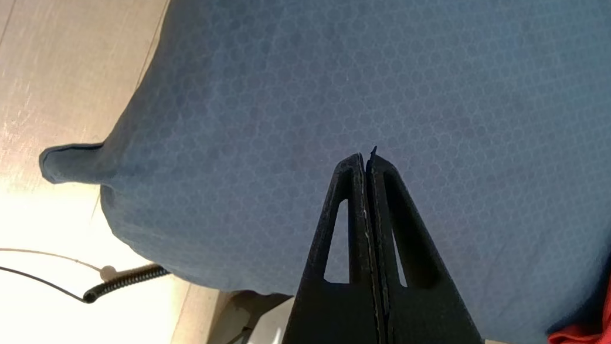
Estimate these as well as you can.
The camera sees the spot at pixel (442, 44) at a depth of 7.7 inches.
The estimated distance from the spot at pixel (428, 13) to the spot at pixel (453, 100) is 1.8 inches.
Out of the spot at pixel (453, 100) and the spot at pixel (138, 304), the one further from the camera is the spot at pixel (138, 304).
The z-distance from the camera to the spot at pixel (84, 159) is 9.6 inches.
